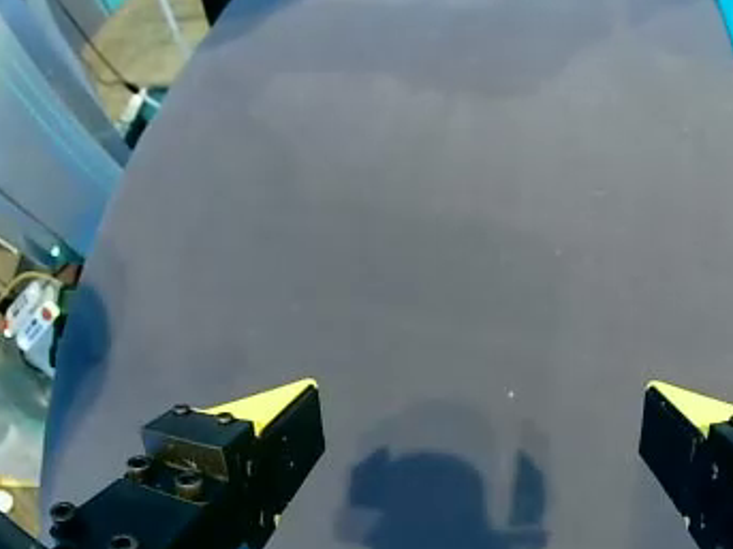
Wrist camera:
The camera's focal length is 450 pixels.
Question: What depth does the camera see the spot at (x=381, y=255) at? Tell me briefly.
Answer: Estimated at 13.3 inches.

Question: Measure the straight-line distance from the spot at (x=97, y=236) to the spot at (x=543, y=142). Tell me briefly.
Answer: Roughly 17.1 inches.

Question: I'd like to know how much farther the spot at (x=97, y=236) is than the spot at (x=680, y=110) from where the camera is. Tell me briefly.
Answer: Around 2.3 inches deeper.

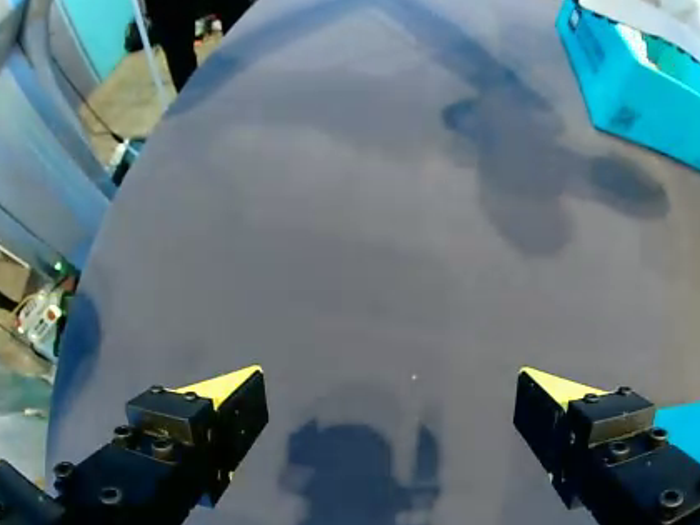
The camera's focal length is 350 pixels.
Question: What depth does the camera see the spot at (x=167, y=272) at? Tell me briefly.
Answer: Estimated at 13.4 inches.

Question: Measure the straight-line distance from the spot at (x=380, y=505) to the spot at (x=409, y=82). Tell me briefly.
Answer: Roughly 19.9 inches.

